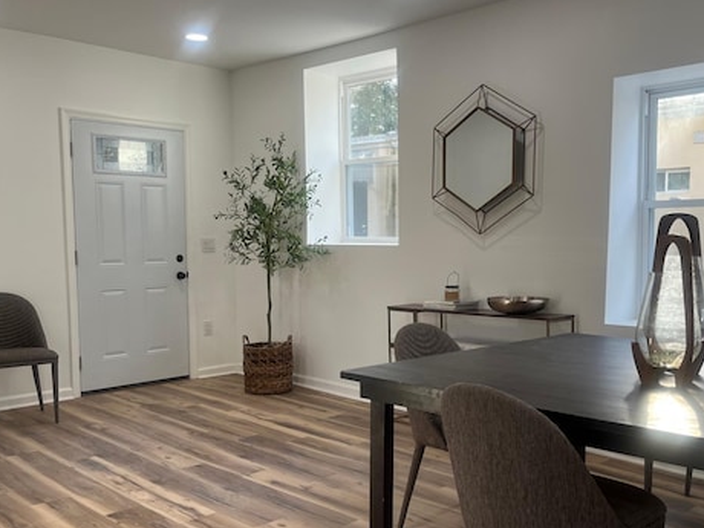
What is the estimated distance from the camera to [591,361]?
2.42m

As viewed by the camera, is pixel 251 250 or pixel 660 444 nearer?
pixel 660 444

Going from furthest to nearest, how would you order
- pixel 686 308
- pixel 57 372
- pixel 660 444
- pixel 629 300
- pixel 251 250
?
pixel 251 250 > pixel 57 372 > pixel 629 300 > pixel 686 308 > pixel 660 444

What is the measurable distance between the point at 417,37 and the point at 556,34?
1.05 metres

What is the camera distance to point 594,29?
3804 millimetres

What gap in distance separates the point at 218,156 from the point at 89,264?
1.40m

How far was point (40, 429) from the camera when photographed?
4603 mm

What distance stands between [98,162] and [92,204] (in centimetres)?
31

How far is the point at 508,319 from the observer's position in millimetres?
4144

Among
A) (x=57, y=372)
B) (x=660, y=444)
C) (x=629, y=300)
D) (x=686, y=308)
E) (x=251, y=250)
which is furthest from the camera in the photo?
(x=251, y=250)

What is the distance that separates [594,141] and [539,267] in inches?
29.6

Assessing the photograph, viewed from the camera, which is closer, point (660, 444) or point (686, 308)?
point (660, 444)

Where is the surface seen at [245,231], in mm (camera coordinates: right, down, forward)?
(-812, -244, 5683)

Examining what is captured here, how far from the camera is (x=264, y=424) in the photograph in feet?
15.2

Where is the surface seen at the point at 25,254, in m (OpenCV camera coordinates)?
(-2.24, -0.06, 5.19)

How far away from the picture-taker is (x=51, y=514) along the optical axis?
3.17 m

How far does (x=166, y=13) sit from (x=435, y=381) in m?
3.44

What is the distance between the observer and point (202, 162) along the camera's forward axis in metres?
6.13

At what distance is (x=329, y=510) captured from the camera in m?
3.13

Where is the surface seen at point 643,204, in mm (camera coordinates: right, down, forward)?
(1590, -326, 3897)

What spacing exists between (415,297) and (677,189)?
5.82 ft

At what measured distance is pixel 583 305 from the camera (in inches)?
153
